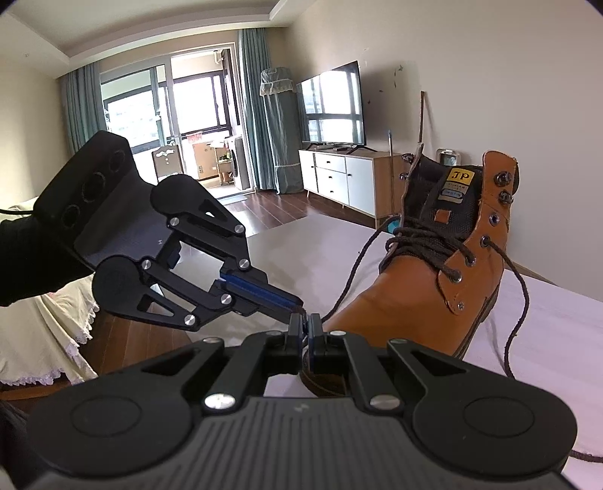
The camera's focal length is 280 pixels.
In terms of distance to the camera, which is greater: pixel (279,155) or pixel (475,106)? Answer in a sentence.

The more distant is pixel (279,155).

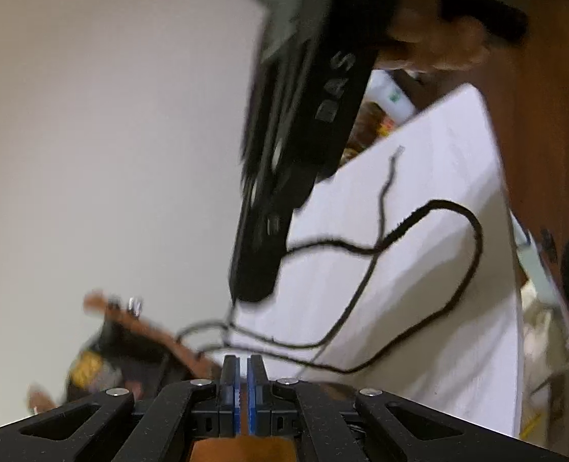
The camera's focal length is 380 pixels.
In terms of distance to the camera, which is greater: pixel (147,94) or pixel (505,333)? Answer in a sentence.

The more distant is pixel (147,94).

